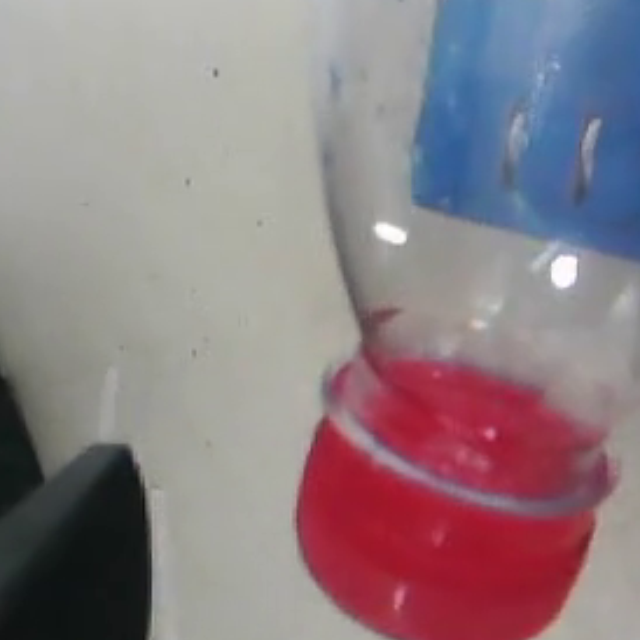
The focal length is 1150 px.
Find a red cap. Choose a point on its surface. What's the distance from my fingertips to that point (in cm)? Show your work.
Where the fingertips would meet: at (435, 522), depth ≈ 12.0 cm
Red cap: at (430, 557), depth ≈ 10.9 cm
Forward = object depth - fingertip depth = 10.9 - 12.0 = -1.1 cm
Right of the fingertips ≈ 0.0 cm
Down from the fingertips ≈ 0.0 cm
Total distance = √(forward² + right² + down²) = √((-1.1)² + 0.0² + 0.0²) = 1.1 cm
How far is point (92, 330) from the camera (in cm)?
52.3
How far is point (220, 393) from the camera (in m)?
0.37
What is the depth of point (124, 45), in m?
0.48
